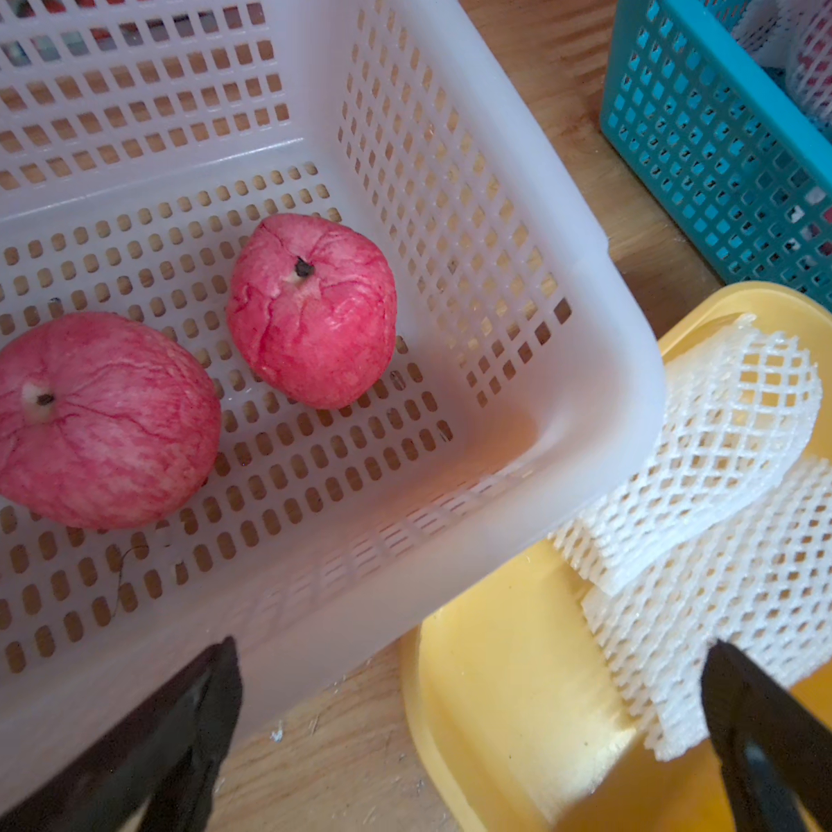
Relative to the gripper's fingertips, the more distant of the yellow tray near (530, 747) and the teal basket near (738, 166) is the teal basket.
Direction to move the gripper sideways, away from the white basket near (31, 188): right.
In this shot, the vertical image direction of the white basket near (31, 188) with respect to the yellow tray near (530, 747) is up.
